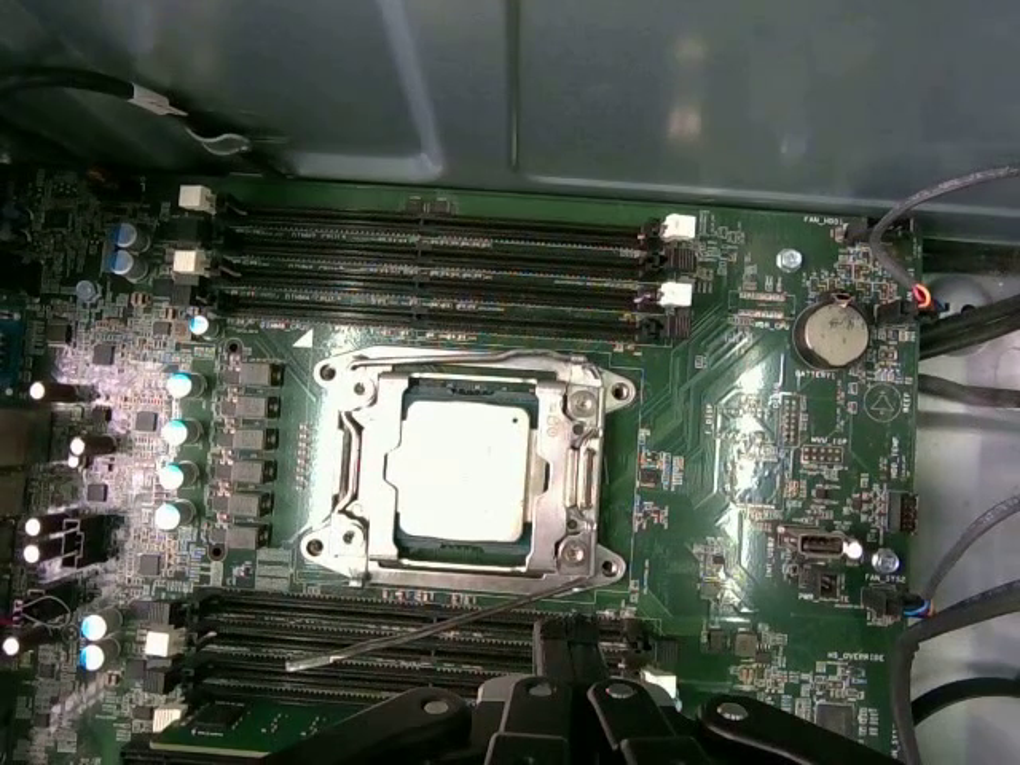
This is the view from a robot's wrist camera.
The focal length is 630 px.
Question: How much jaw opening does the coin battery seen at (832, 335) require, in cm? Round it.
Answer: Roughly 2 cm.

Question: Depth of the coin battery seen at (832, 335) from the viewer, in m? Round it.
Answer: Roughly 0.20 m.

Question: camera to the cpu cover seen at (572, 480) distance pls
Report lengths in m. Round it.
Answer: 0.19 m, roughly.

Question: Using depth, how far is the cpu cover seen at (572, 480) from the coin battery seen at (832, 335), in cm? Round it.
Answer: Roughly 9 cm in a straight line.

